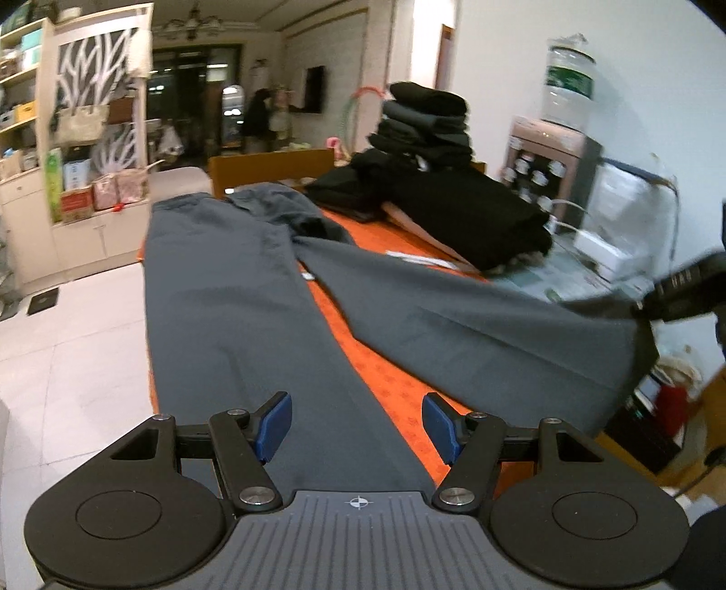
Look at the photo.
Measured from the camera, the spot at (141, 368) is 132.2 cm away.
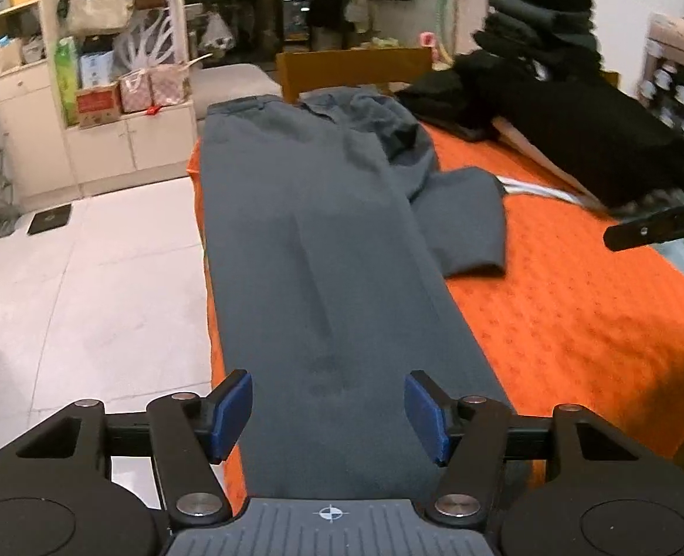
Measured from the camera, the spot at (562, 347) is 36.8 cm away.
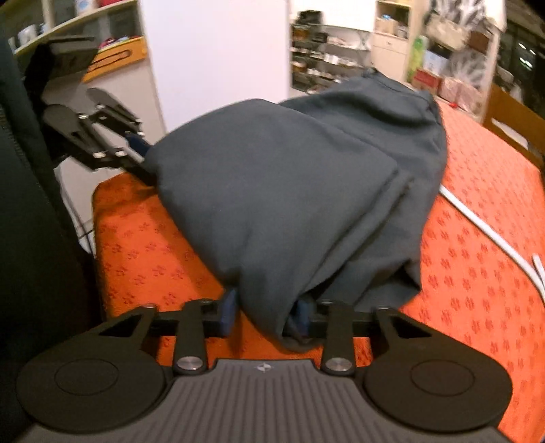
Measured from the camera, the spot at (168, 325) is 8.4 cm away.
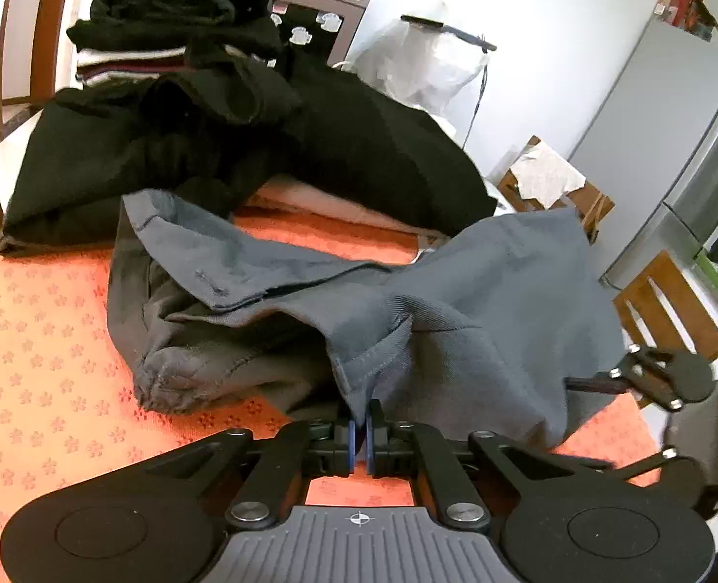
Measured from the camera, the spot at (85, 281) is 23.9 cm away.
